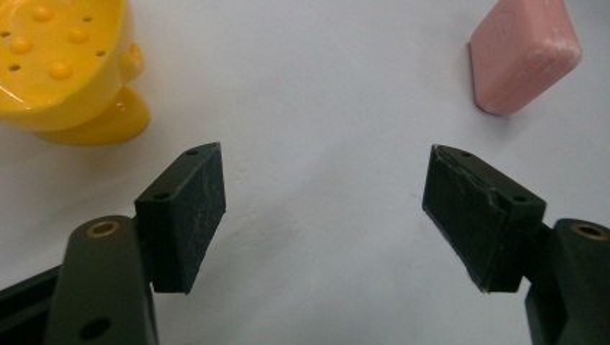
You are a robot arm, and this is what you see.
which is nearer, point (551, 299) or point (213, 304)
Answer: point (551, 299)
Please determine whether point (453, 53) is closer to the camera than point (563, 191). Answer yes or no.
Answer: No.
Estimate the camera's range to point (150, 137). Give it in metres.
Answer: 0.148
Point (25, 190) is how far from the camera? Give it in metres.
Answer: 0.125
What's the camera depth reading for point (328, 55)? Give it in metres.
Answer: 0.201
